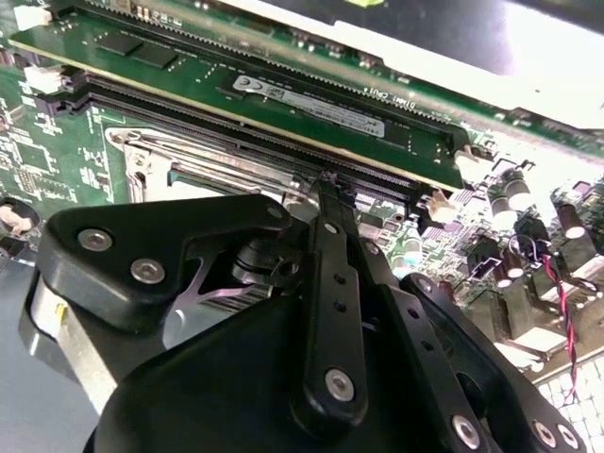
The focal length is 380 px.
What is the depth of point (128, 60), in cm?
10.8
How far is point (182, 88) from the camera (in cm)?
10.5
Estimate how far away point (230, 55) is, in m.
0.12
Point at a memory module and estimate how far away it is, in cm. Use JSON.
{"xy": [282, 95], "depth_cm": 11.4}
